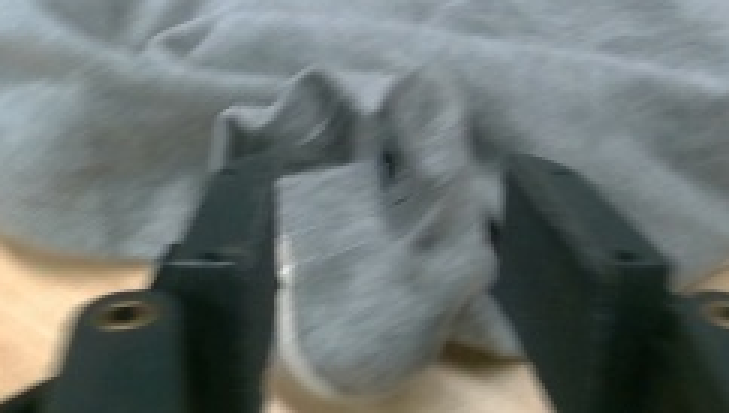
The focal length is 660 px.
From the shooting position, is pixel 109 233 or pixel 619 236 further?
pixel 109 233

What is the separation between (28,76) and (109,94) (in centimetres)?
2.5

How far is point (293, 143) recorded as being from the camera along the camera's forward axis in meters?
0.168

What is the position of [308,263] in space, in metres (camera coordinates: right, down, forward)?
(-0.012, 0.012, 0.139)

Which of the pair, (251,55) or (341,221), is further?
(251,55)

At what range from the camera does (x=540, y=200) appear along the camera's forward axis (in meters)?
0.087

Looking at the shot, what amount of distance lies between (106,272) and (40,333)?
0.072ft

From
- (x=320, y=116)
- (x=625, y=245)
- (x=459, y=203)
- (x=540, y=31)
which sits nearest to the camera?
(x=625, y=245)

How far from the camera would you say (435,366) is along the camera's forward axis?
6.44 inches

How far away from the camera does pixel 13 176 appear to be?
0.561ft

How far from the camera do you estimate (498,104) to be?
0.171 metres

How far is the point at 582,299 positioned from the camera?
76 mm

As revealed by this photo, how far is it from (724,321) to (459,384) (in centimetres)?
9.8

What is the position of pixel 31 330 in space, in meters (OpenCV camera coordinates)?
(-0.087, 0.032, 0.169)

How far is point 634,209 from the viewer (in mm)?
169

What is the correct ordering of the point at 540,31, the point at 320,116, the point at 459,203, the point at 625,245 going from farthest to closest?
the point at 540,31, the point at 320,116, the point at 459,203, the point at 625,245

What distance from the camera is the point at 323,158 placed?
16.8 centimetres

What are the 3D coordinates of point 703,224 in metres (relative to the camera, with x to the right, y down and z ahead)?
(0.086, 0.004, 0.170)

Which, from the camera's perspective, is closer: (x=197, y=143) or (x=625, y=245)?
(x=625, y=245)

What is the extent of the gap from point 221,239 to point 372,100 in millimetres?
93

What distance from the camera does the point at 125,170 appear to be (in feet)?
0.575

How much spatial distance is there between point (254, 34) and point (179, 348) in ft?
0.457
